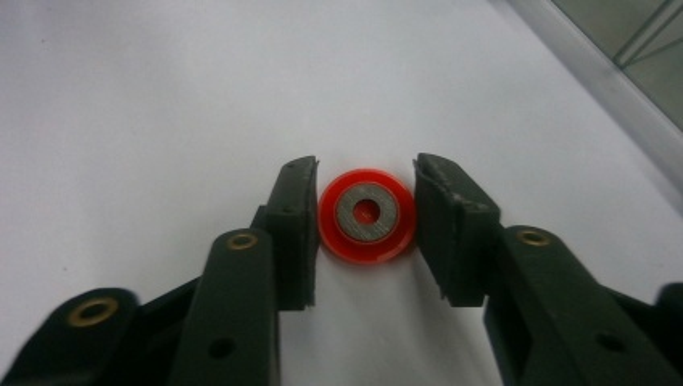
* **spatial distance the small red disc near <368, 242> to the spot at pixel <445, 353>:** 4 cm.
* **the spot at pixel <345, 319> camera range:** 10 cm.
* **the spot at pixel <62, 94> distance to camera:** 13 cm.
